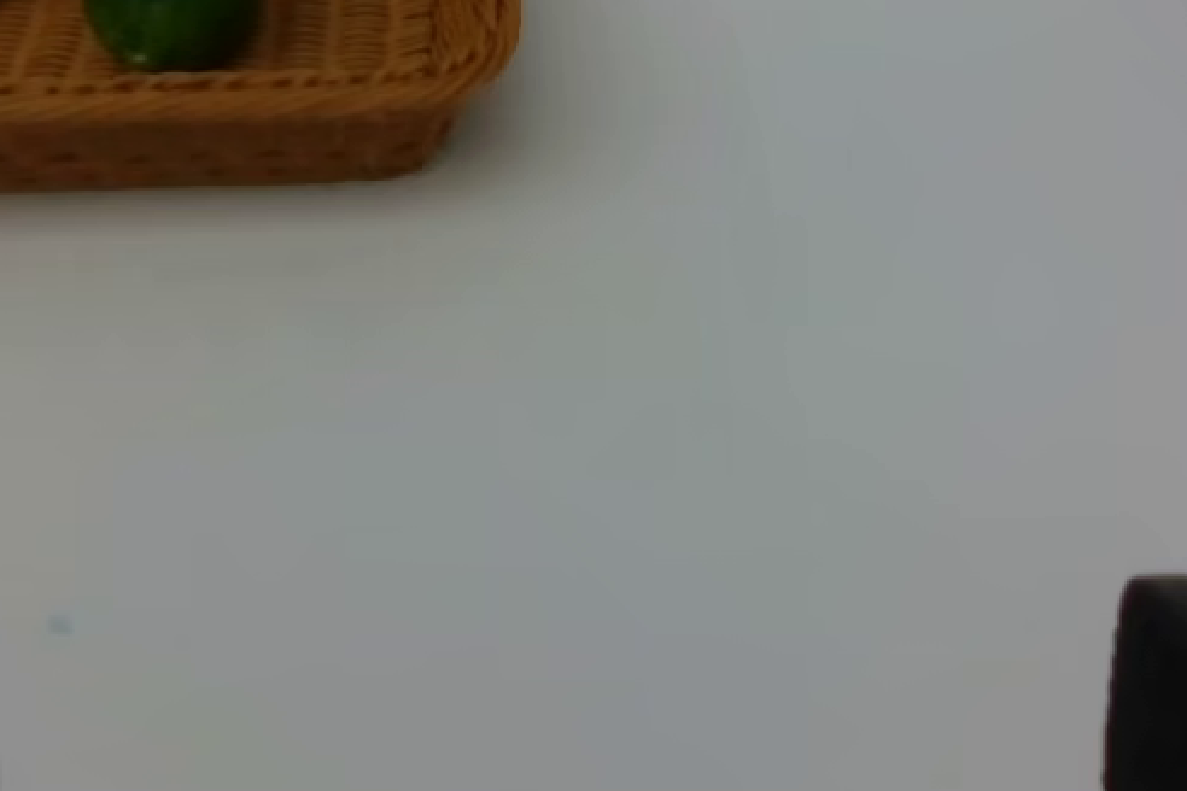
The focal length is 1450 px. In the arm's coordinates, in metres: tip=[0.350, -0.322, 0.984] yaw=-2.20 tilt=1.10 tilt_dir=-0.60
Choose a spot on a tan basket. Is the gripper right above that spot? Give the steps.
Tan basket: pixel (117, 143)
Spot straight below the gripper: below the image
Offset right in the image ≈ -0.149 m
Offset up in the image ≈ 0.321 m
Image right, in the arm's axes = (cos(yaw), sin(yaw)) = (cos(-2.20), sin(-2.20)) = (-0.589, -0.808)
Image up, in the arm's axes = (-sin(yaw), cos(yaw)) = (0.808, -0.589)
Move = offset right * image right + offset up * image up = -0.149 * (-0.589, -0.808) + 0.321 * (0.808, -0.589) = (0.347, -0.069) m
New position = tip + move = (0.350, -0.322) + (0.347, -0.069) = (0.697, -0.391) m
Distance to move = sqrt(0.347^2 + (-0.069)^2) = 0.354 m
Lined up (within 0.02 m)? 0.354 >= 0.02, so no
